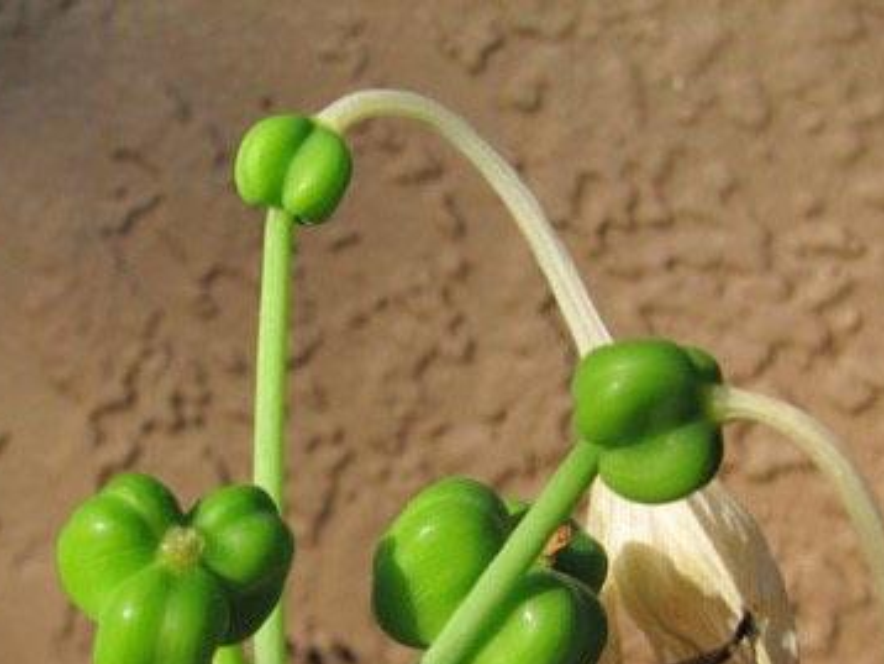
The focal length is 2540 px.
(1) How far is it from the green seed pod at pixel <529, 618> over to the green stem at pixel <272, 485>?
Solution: approx. 1.1 inches
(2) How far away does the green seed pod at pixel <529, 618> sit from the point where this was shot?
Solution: approx. 6.3 inches
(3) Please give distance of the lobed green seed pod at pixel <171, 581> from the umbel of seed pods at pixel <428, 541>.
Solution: approx. 0.7 inches
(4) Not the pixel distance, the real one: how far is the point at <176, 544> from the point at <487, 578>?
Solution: approx. 0.8 inches
